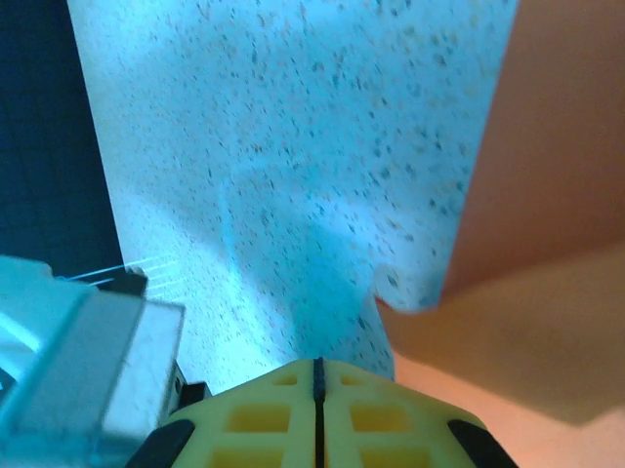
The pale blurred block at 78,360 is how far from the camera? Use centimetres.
7.1
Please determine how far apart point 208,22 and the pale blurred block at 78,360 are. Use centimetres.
17.5
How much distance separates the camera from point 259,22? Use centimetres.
15.3
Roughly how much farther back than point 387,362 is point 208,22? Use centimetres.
5.0
